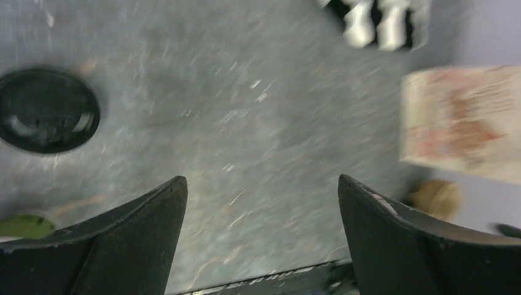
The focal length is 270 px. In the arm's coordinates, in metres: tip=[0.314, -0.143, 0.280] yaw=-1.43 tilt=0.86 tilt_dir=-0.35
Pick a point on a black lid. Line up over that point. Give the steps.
Black lid: pixel (49, 107)
Spot straight below the gripper: (172, 137)
Error right in the image ≈ -0.134 m
Error up in the image ≈ 0.045 m
Image right, in the arm's axes = (cos(yaw), sin(yaw)) = (cos(-1.43), sin(-1.43)) = (0.140, -0.990)
Image up, in the arm's axes = (-sin(yaw), cos(yaw)) = (0.990, 0.140)
Move = error right · image right + error up · image up = -0.134 · (0.140, -0.990) + 0.045 · (0.990, 0.140) = (0.026, 0.139) m
Goal = tip + move = (0.314, -0.143) + (0.026, 0.139) = (0.340, -0.004) m
Distance to move = √(0.026² + 0.139²) = 0.141 m
Lined up before moving (within 0.02 m)? 0.141 ≥ 0.02, so no
